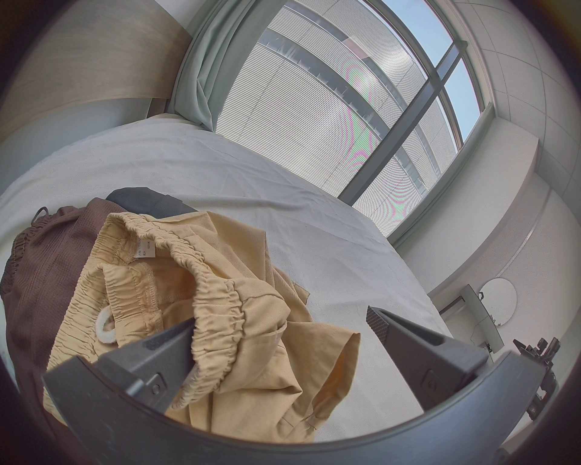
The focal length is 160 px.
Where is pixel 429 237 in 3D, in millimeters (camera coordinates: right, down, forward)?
(1711, 56, 1535)

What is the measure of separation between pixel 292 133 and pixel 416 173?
4.655 feet

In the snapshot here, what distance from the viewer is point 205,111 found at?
67.1cm

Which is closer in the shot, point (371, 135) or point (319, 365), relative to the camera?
point (319, 365)

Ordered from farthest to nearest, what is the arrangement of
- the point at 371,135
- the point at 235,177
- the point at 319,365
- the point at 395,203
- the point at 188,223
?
the point at 395,203
the point at 371,135
the point at 235,177
the point at 188,223
the point at 319,365

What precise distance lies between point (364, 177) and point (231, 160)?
1208 mm

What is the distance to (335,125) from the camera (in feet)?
3.341

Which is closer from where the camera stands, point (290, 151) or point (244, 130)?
point (244, 130)

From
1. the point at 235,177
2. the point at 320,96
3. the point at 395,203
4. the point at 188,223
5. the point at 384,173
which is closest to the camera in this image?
the point at 188,223

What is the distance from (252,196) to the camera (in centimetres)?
45.1

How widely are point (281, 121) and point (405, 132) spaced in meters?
1.083

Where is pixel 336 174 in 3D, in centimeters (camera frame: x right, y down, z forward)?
(41.1, -52.4, 131.4)

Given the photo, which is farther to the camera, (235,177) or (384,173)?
(384,173)

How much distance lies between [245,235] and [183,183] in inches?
9.33

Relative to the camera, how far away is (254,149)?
3.322 ft

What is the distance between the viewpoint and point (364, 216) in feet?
4.860

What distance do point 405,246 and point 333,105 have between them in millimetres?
1818

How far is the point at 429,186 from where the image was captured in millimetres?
1518

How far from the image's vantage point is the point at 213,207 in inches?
12.46

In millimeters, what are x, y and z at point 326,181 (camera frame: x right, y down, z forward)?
(329, -458, 1341)

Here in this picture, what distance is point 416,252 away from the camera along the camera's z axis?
1.624 m

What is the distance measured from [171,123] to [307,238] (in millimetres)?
787

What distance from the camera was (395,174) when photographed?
1.336 m
